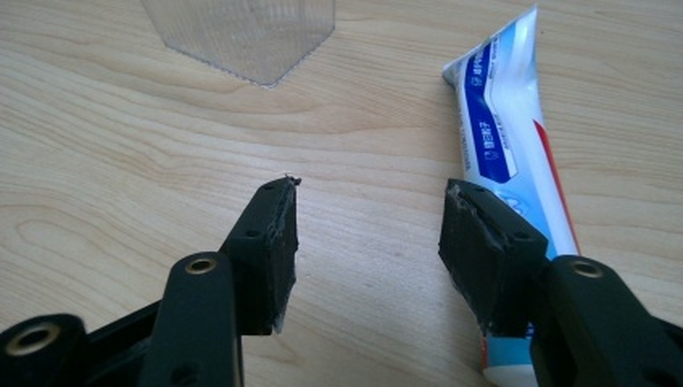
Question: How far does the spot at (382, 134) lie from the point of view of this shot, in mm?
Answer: About 196 mm.

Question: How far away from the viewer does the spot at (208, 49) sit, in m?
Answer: About 0.22 m.

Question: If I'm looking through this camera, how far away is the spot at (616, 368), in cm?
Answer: About 5 cm.

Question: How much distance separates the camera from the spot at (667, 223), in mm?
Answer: About 162 mm.

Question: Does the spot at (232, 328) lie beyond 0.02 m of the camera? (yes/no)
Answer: Yes.

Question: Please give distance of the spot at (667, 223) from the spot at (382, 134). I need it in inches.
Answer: About 6 in.

